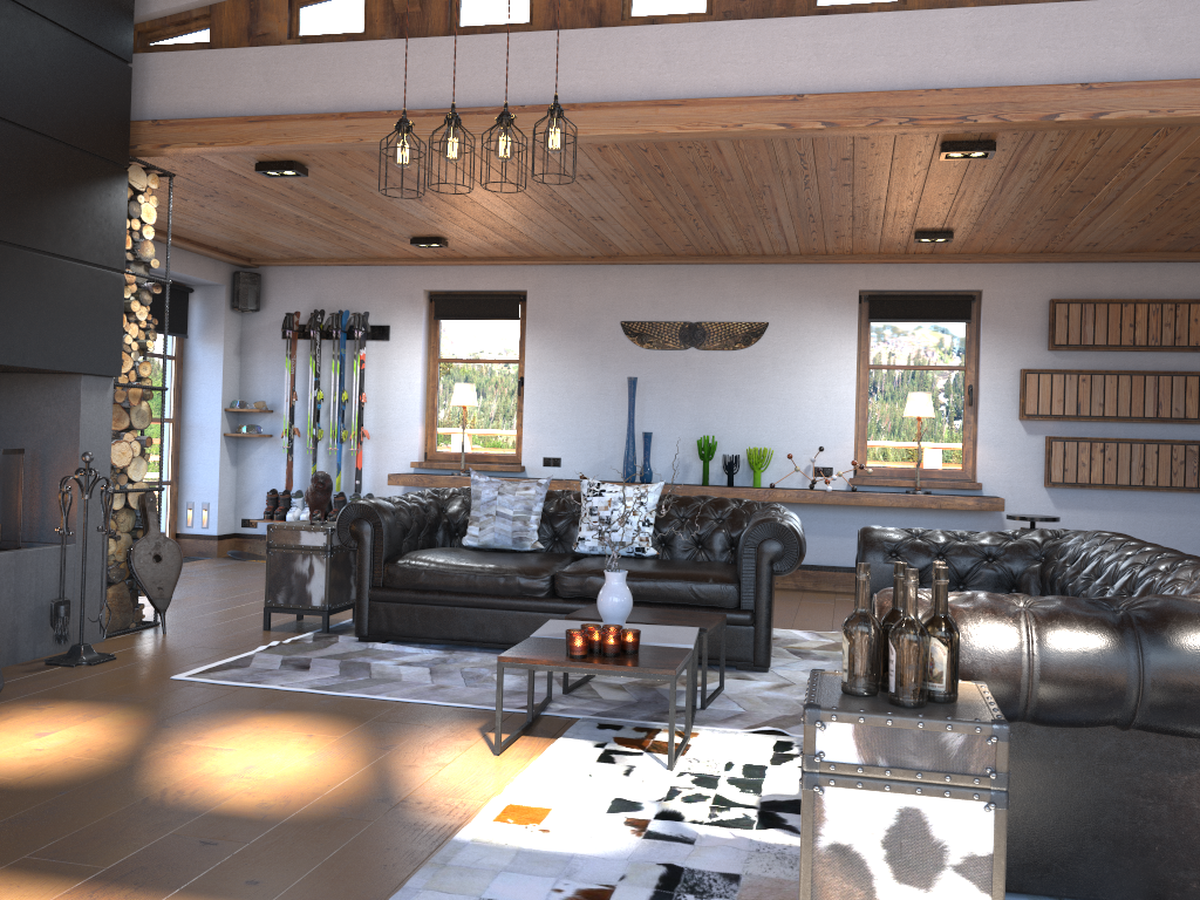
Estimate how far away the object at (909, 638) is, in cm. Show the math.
Edge pixels: (909, 568), (909, 707)
Real size ≈ 29.5 cm
Apparent size = 707 − 568 = 139 px
Focal length ≈ 1040 px
Depth = focal length × real size ÷ apparent size = 1040 × 29.5 ÷ 139 = 220.7 cm
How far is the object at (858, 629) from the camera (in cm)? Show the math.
Edge pixels: (863, 562), (861, 696)
Real size ≈ 29.4 cm
Apparent size = √((863 − 861)² + (696 − 562)²) = 134 px
Depth = focal length × real size ÷ apparent size = 1040 × 29.4 ÷ 134 = 228.2 cm
